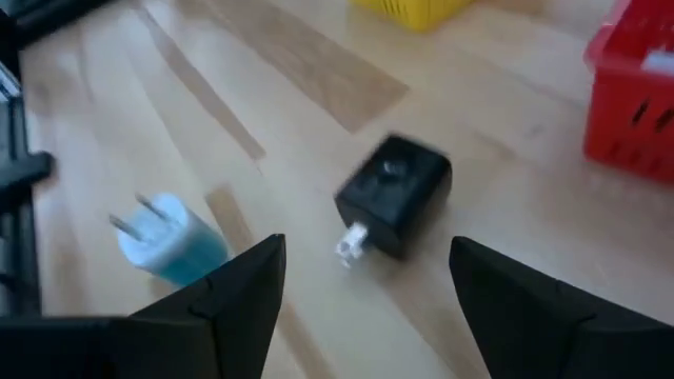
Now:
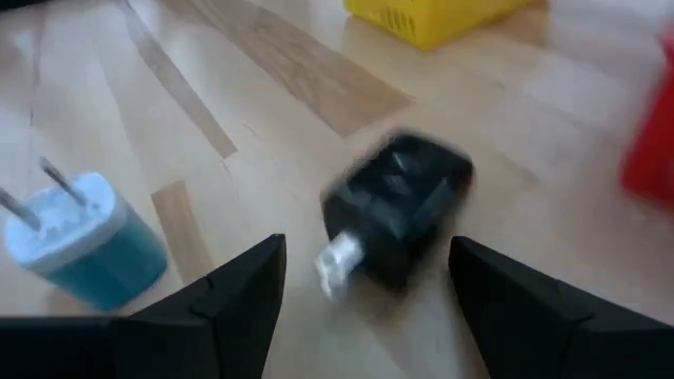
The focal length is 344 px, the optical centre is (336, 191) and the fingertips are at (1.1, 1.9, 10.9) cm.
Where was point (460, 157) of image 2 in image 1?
[439, 155]
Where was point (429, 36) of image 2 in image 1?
[422, 20]
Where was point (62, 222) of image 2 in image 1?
[155, 234]
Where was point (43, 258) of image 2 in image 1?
[149, 261]
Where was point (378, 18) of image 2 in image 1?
[376, 5]
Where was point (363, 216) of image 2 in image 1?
[367, 212]
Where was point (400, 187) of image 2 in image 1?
[392, 187]
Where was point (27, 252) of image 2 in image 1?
[137, 257]
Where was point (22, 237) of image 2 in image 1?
[131, 246]
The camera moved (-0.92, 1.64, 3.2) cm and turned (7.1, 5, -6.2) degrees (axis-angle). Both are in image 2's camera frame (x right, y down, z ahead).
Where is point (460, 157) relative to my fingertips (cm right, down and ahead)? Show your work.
Same point in image 1: (439, 155)
Lens distortion: small
Corrected for the turn = (439, 155) rotated by (-7.1, -5, 6.2) degrees = (408, 207)
Shift in x = 408 - 460 = -52 px
Pixels from centre = 408 - 336 = 72 px
Depth = (focal length * move right - pixels from centre * move ahead) / shift = (344 * (-0.92) - 72 * 3.2) / (-52) = (-316.48 - 230.4) / (-52) = -546.88 / (-52) = 10.5 cm
Right of the camera = (x - centre x) * depth / focal length = (460 - 336) * 10.5 / 344 = 3.8 cm
Down from the camera = (y - centre y) * depth / focal length = (157 - 191) * 10.5 / 344 = -1.0 cm
From the fingertips = (right, down, depth) - fingertips = (3.8, -1.0, 10.5) - (1.1, 1.9, 10.9) = (2.7, -2.9, -0.4) cm
Is that point where the fingertips would close? no
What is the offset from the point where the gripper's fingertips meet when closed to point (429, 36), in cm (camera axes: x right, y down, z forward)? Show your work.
Same point in image 1: (422, 20)
Lens distortion: small
Corrected for the turn = (422, 20) rotated by (-7.1, -5, 6.2) degrees = (402, 81)
Shift in y = 81 - 36 = 45 px
Pixels from centre = 81 - 191 = -110 px
Depth = (focal length * move down - pixels from centre * move ahead) / shift = (344 * 1.64 - (-110) * 3.2) / 45 = (564.16 - (-352)) / 45 = 916.16 / 45 = 20.4 cm
Right of the camera = (x - centre x) * depth / focal length = (429 - 336) * 20.4 / 344 = 5.5 cm
Down from the camera = (y - centre y) * depth / focal length = (36 - 191) * 20.4 / 344 = -9.2 cm
From the fingertips = (right, down, depth) - fingertips = (5.5, -9.2, 20.4) - (1.1, 1.9, 10.9) = (4.4, -11.1, 9.5) cm
Is that point where the fingertips would close? no
